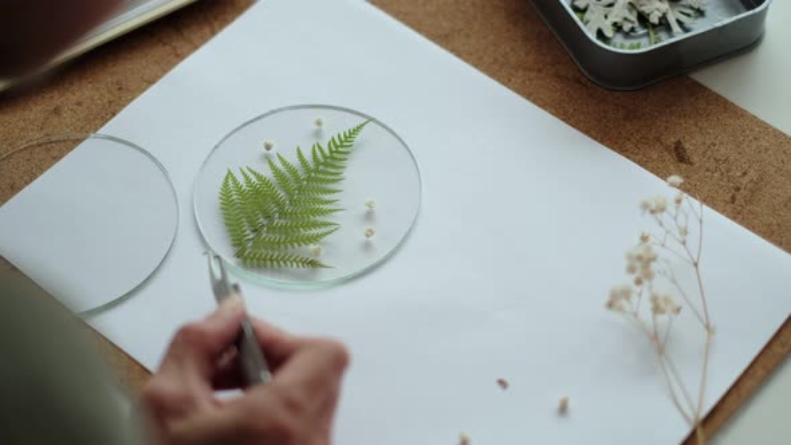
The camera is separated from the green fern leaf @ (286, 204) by 67.9 centimeters.
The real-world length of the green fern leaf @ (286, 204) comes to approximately 9.2 centimeters.
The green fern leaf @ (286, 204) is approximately 6.2 centimeters in width.
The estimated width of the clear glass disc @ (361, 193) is 11.2 centimeters.
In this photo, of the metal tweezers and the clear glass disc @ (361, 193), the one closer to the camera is the metal tweezers.
